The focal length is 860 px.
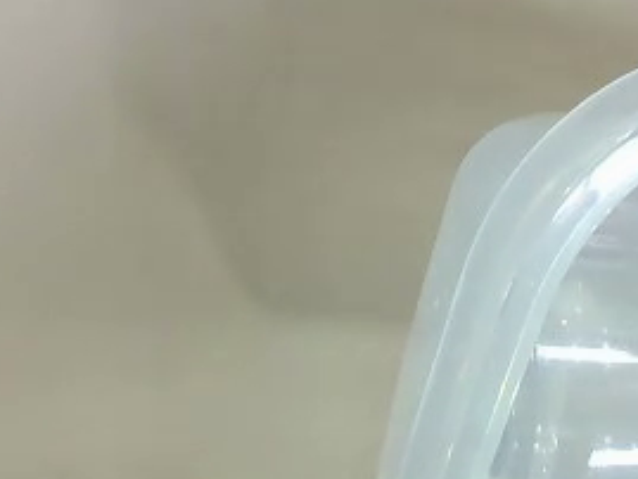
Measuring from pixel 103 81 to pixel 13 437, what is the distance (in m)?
0.12

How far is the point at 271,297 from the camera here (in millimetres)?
298

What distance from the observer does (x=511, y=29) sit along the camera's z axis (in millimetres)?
307

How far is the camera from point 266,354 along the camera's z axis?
0.989 ft

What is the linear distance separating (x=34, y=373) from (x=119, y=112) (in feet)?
0.30

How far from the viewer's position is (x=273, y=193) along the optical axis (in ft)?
0.95

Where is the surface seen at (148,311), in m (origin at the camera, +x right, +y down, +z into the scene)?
(-0.057, 0.023, 0.283)

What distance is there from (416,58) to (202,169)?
0.08 meters

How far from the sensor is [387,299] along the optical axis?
313 millimetres

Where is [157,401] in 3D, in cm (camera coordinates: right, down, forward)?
(-5.6, 5.6, 29.2)

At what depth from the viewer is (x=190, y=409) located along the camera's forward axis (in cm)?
29.6

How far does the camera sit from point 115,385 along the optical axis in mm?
285

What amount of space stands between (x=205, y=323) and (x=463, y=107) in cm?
12.0

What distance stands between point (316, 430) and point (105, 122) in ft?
0.45

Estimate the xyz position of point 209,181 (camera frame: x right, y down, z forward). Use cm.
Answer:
(-3.6, -1.9, 28.0)

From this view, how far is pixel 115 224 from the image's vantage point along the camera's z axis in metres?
0.27

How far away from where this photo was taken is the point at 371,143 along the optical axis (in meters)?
0.30

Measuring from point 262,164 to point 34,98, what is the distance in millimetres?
78
